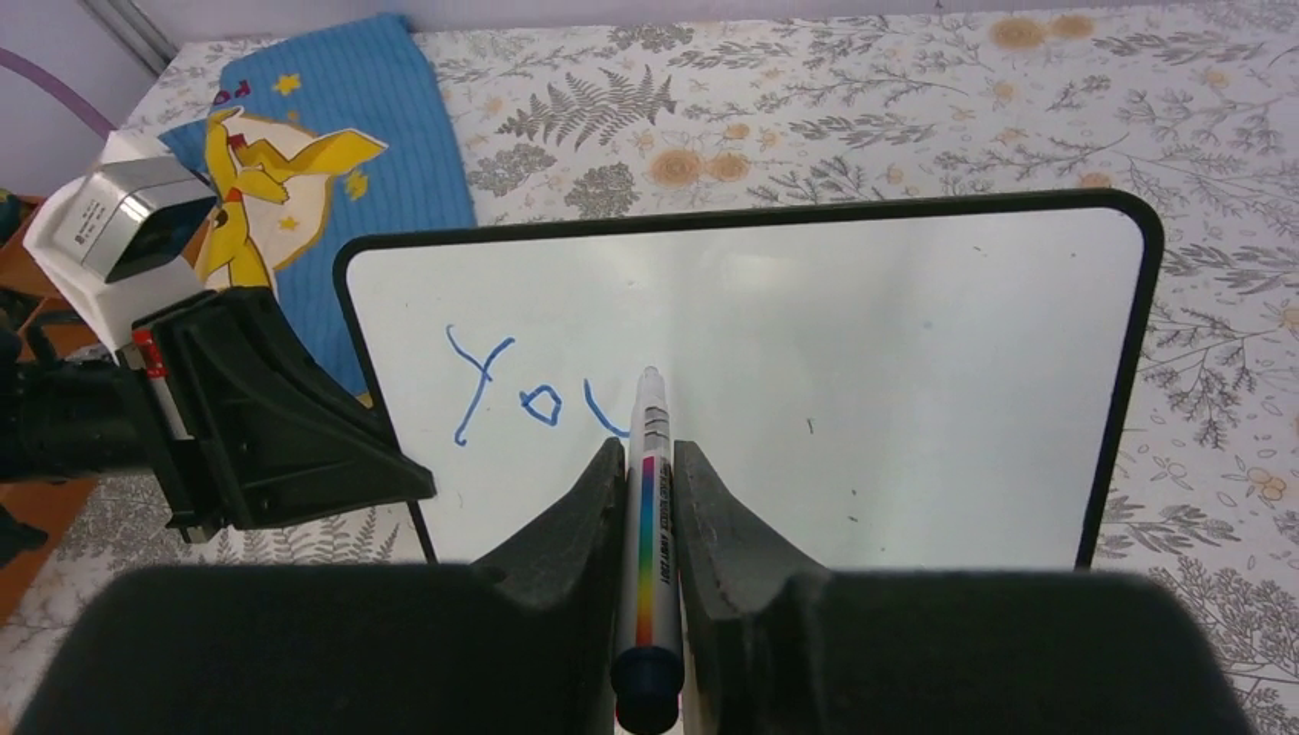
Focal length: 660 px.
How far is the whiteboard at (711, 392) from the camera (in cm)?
26.1
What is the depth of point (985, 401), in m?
0.24
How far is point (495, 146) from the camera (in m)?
0.56
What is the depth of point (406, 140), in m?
0.56
